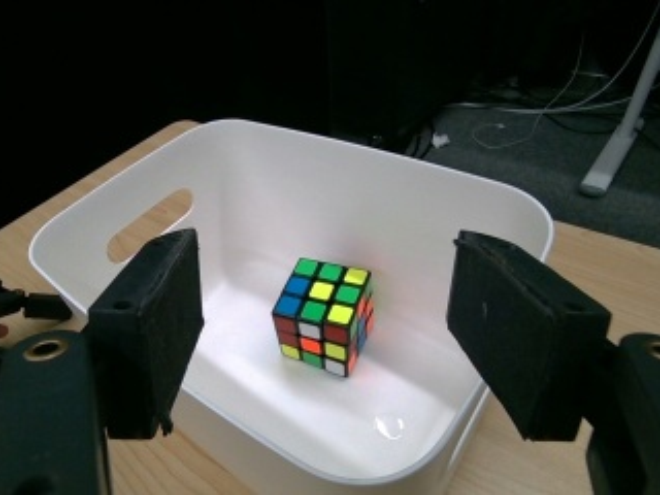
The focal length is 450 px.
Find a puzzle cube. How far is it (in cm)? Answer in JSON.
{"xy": [322, 310], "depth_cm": 30.4}
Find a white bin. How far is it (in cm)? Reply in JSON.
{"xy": [302, 194], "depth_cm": 34.9}
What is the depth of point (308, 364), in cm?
34.2
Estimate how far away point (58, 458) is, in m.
0.05
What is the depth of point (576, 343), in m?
0.07
